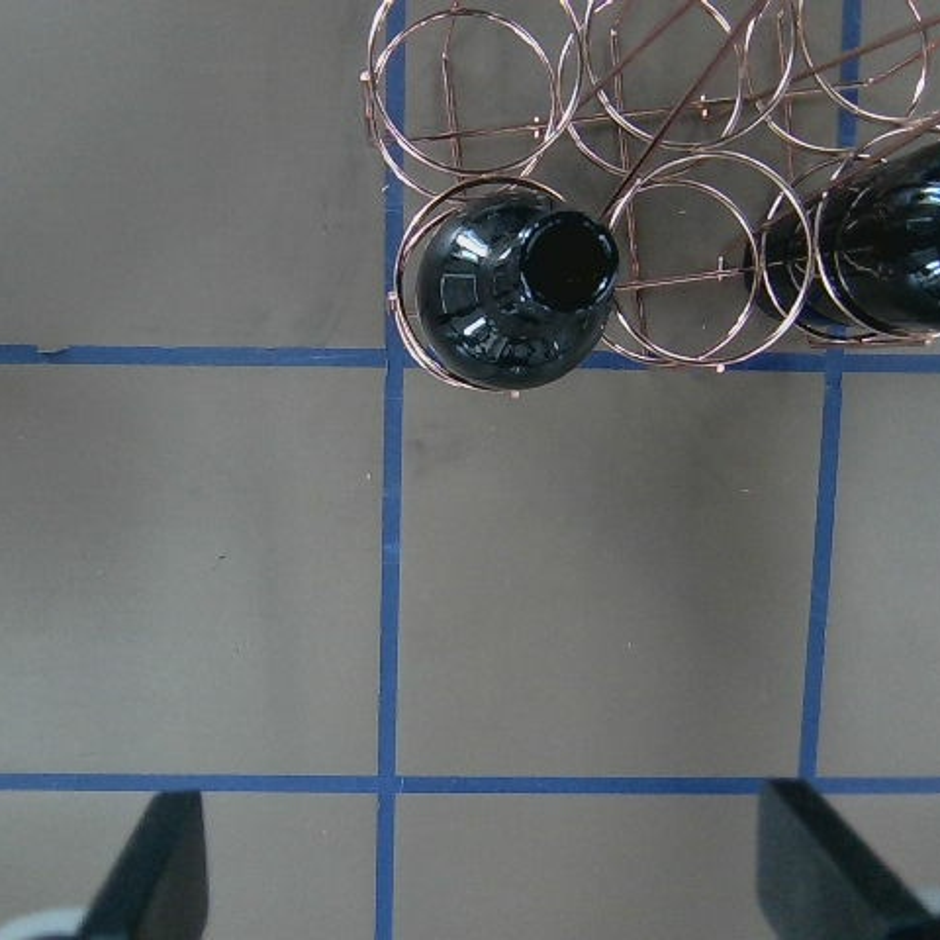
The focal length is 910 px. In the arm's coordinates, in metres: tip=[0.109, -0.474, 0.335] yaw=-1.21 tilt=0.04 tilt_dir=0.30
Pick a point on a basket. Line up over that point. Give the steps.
Basket: at (660, 120)
Going straight down, the gripper lands at: (430, 542)
Error right in the image ~ 0.125 m
Error up in the image ~ 0.222 m
Image right, in the arm's axes = (cos(yaw), sin(yaw)) = (cos(-1.21), sin(-1.21)) = (0.353, -0.936)
Image up, in the arm's axes = (-sin(yaw), cos(yaw)) = (0.936, 0.353)
Move = error right * image right + error up * image up = 0.125 * (0.353, -0.936) + 0.222 * (0.936, 0.353) = (0.252, -0.039) m
Target = tip + move = (0.109, -0.474) + (0.252, -0.039) = (0.361, -0.513) m
Distance to move = sqrt(0.252**2 + (-0.039)**2) = 0.255 m
Lined up already (within 0.02 m)? 0.255 >= 0.02, so no
